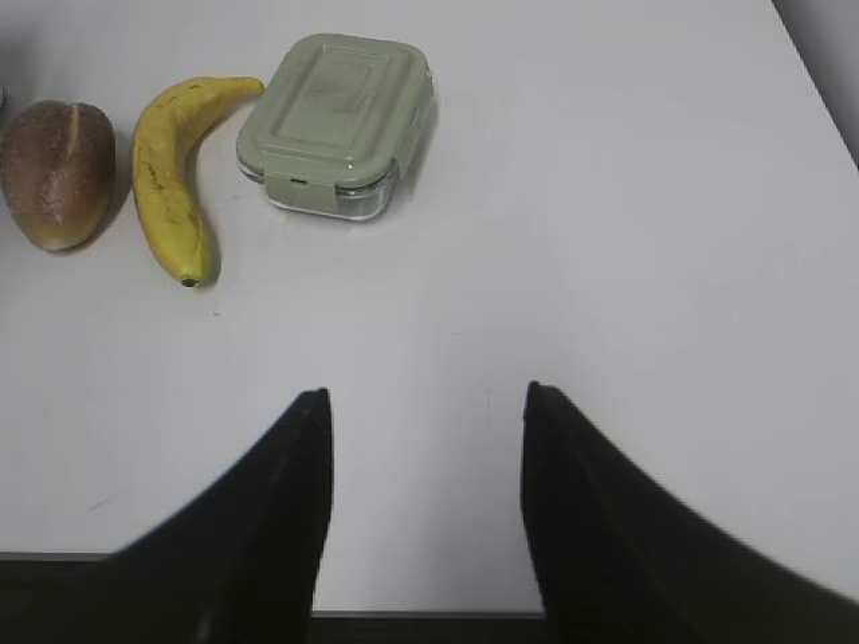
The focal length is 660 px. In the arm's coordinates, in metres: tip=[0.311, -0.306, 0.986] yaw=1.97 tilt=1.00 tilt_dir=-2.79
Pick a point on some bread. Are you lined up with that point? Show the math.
Bread: at (55, 171)
Going straight down, the gripper lands at: (388, 614)
Gap right in the picture ≈ -0.210 m
Gap up in the picture ≈ 0.247 m
Picture right, in the arm's axes = (cos(yaw), sin(yaw)) = (cos(1.97), sin(1.97)) = (-0.389, 0.921)
Picture up, in the arm's axes = (-sin(yaw), cos(yaw)) = (-0.921, -0.389)
Move = gap right * picture right + gap up * picture up = -0.210 * (-0.389, 0.921) + 0.247 * (-0.921, -0.389) = (-0.146, -0.289) m
Goal = tip + move = (0.311, -0.306) + (-0.146, -0.289) = (0.165, -0.595) m
Length of the move = sqrt((-0.146)^2 + (-0.289)^2) = 0.324 m
Lined up (within 0.02 m)? 0.324 >= 0.02, so no
